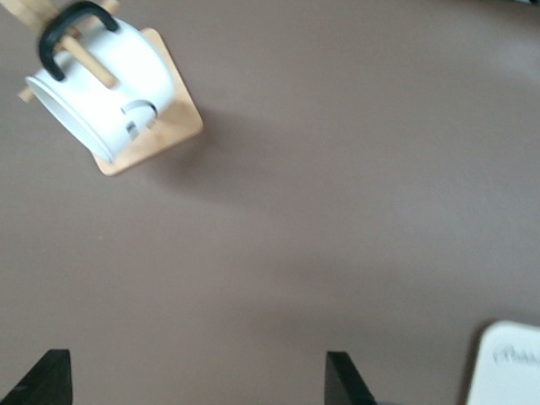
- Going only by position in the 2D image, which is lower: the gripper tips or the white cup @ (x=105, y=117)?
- In the 2D image, the gripper tips appear lower than the white cup @ (x=105, y=117).
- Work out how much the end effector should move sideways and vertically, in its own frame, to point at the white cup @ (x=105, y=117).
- You'd move 8.2cm left and 11.9cm up.
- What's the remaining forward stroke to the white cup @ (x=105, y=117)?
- 17.5cm or so.
